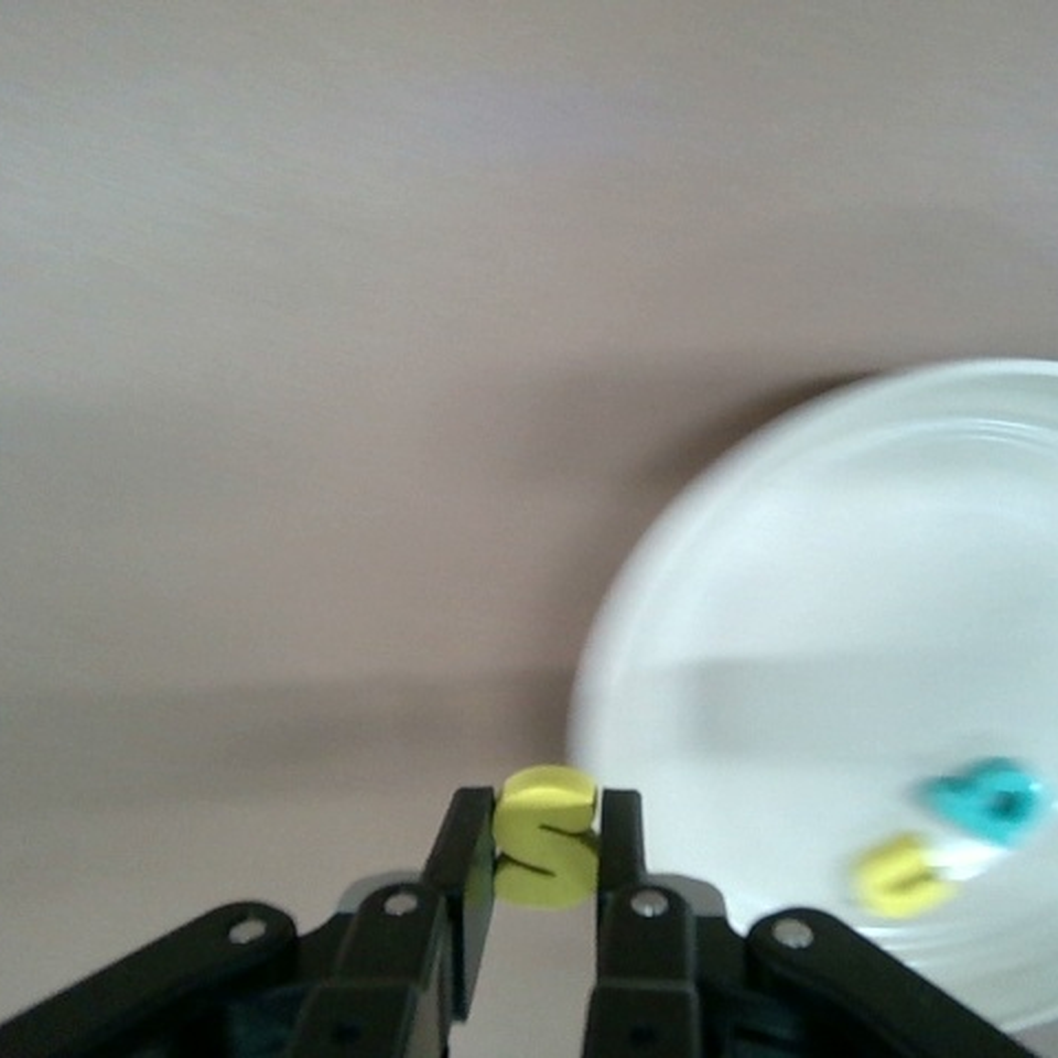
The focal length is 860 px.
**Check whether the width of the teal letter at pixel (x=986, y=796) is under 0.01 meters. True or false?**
False

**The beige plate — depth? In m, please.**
0.240

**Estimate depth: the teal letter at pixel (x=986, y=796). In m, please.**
0.248

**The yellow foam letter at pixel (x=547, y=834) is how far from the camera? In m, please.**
0.147

